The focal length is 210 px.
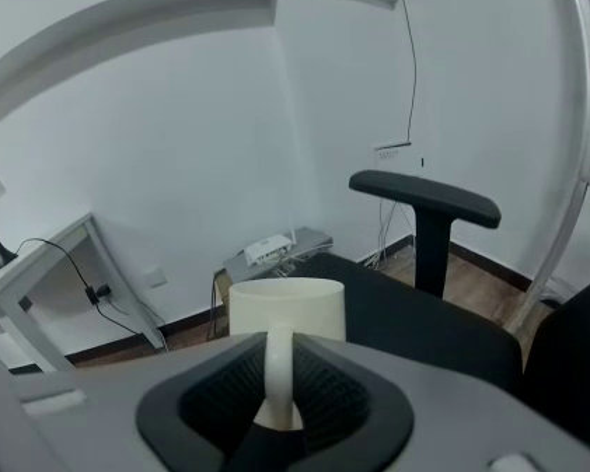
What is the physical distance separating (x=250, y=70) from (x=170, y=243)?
2.588 feet

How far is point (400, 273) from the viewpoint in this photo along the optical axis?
1107mm

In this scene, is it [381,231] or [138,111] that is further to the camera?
[381,231]

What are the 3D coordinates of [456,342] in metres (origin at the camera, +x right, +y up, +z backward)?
(0.242, -0.159, -0.259)

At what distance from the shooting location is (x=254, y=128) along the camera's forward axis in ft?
2.601

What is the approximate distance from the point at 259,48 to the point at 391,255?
1262 mm

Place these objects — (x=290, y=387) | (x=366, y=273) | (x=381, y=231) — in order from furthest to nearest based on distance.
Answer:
(x=381, y=231) > (x=366, y=273) > (x=290, y=387)

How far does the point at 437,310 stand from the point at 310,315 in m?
0.312

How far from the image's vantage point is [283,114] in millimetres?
817

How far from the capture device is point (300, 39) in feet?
2.255

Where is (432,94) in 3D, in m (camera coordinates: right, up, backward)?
(0.672, 0.673, -0.811)

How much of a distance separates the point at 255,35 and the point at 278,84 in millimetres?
229

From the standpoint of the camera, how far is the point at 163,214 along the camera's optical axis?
767 millimetres

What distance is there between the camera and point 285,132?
0.849 meters

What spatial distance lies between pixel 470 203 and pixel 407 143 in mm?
925

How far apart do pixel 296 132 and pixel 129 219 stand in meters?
0.795

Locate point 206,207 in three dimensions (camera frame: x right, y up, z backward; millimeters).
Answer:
(-367, 117, -831)

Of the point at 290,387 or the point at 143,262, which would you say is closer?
the point at 290,387

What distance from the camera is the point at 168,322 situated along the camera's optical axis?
93.0 cm

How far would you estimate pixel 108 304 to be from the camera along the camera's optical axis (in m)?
0.774

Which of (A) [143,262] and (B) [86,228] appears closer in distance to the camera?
(B) [86,228]

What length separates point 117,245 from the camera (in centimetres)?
72.4

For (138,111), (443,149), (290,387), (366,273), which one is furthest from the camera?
(443,149)
